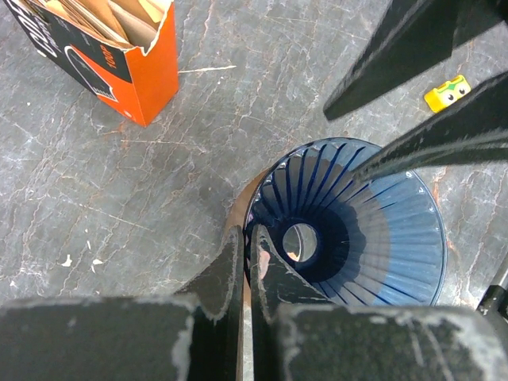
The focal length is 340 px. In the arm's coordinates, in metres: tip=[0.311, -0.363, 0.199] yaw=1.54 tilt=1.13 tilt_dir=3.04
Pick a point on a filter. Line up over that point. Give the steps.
Filter: at (355, 233)
Going straight down, the gripper lands at: (219, 256)
Error right in the picture ≈ 0.066 m
Error up in the picture ≈ 0.005 m
Picture right, in the arm's axes = (cos(yaw), sin(yaw)) = (cos(1.54), sin(1.54)) = (0.031, 1.000)
Picture up, in the arm's axes = (-sin(yaw), cos(yaw)) = (-1.000, 0.031)
Move = error right × picture right + error up × picture up = 0.066 × (0.031, 1.000) + 0.005 × (-1.000, 0.031) = (-0.003, 0.066) m
New position = tip + move = (0.311, -0.363) + (-0.003, 0.066) = (0.308, -0.297) m
Length of the move = √((-0.003)² + 0.066²) = 0.066 m
Lined up before moving (within 0.02 m)? 0.066 ≥ 0.02, so no
